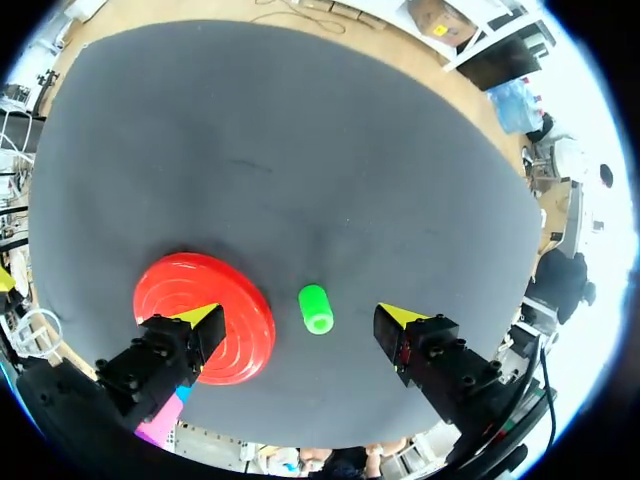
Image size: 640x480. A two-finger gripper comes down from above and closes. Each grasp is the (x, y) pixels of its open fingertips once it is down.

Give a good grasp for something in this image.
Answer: [[290, 311], [339, 297]]

